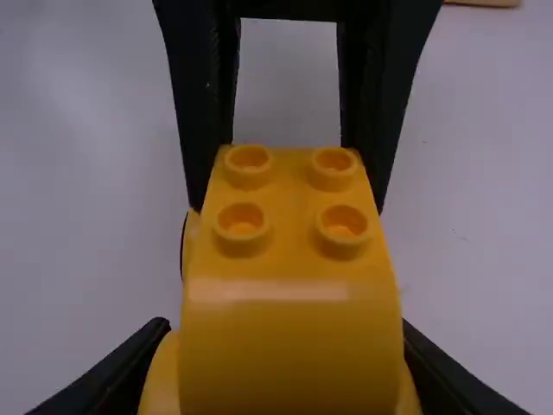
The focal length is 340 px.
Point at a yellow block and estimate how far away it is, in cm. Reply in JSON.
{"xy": [290, 317], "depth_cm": 5.7}
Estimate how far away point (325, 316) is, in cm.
5.7
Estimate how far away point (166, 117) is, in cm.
18.6
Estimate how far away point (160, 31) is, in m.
0.266
